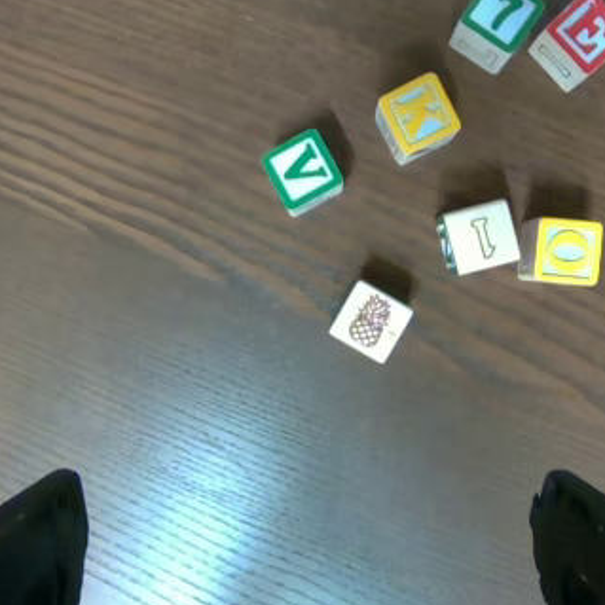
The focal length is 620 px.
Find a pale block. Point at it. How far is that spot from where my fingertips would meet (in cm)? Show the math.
Where the fingertips would meet: at (297, 506), depth ≈ 9.5 cm
Pale block: at (372, 317), depth ≈ 29.1 cm
Ahead = object depth - fingertip depth = 29.1 - 9.5 = 19.6 cm
Right of the fingertips ≈ 3.3 cm
Down from the fingertips ≈ -2.0 cm
Straight-line distance = sqrt(ahead^2 + right^2 + down^2) = sqrt(19.6^2 + 3.3^2 + (-2.0)^2) = 20.0 cm
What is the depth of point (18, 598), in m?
0.08
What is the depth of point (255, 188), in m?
0.32
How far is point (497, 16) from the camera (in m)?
0.28
